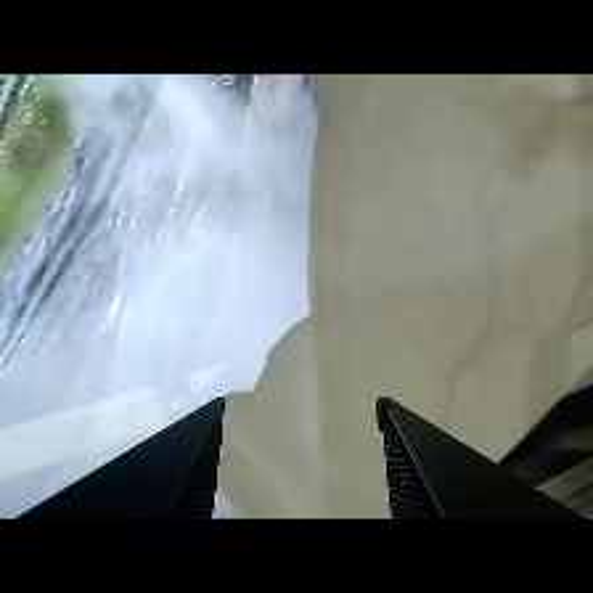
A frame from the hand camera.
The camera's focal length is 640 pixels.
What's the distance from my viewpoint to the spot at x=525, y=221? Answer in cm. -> ~41.0 centimeters
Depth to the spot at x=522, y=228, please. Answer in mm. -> ~410 millimeters
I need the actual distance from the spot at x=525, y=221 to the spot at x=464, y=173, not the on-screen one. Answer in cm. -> ~6.1 centimeters
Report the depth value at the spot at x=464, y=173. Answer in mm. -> ~381 millimeters
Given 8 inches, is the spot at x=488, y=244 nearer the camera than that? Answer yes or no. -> No
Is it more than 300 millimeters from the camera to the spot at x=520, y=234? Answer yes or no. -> Yes
